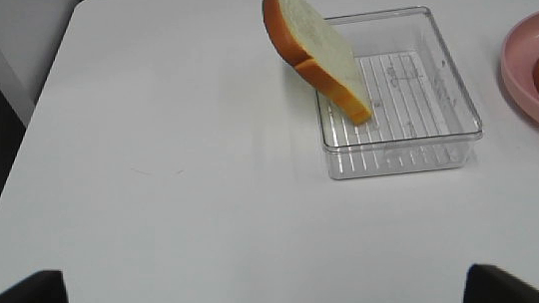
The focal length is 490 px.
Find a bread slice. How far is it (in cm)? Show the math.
Location: (304, 40)
Edge pixels: (262, 0), (370, 102)
Size in pixels = √((370 − 262)² + (102 − 0)²) = 149 px
Physical size ≈ 14.4 cm
Distance = focal length × physical size / size in pixels = 490 × 14.4 / 149 = 47.4 cm
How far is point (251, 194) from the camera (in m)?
0.45
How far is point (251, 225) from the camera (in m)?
0.42
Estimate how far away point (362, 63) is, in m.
0.55
